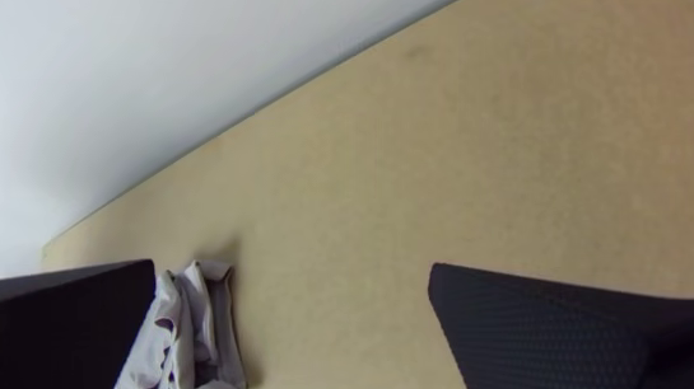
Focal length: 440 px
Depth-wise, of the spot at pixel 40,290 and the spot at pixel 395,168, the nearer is the spot at pixel 40,290.
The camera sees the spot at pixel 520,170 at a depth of 35 cm.
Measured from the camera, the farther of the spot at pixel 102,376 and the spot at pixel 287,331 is the spot at pixel 287,331.
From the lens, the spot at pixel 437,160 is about 40 cm away.
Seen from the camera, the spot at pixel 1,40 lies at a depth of 37 cm.
